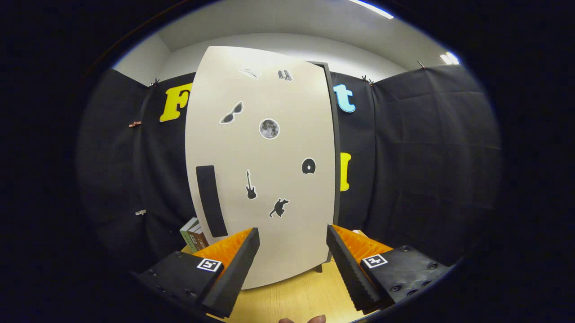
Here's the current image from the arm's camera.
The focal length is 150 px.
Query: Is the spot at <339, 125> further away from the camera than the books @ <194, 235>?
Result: yes
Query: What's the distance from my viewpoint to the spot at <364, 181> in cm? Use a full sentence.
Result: From the lens, the spot at <364, 181> is about 111.5 centimeters away.
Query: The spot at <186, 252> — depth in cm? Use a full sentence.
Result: The image puts the spot at <186, 252> at a depth of 51.2 centimeters.
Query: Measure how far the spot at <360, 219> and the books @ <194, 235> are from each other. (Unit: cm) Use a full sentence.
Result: Measured point to point, the spot at <360, 219> and the books @ <194, 235> are 127.6 centimeters apart.
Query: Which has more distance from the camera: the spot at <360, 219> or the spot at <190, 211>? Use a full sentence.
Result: Out of the spot at <190, 211> and the spot at <360, 219>, the one further from the camera is the spot at <360, 219>.
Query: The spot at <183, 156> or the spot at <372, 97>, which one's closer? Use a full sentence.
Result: Looking at the spot at <372, 97> and the spot at <183, 156>, what sits nearer the lens is the spot at <183, 156>.
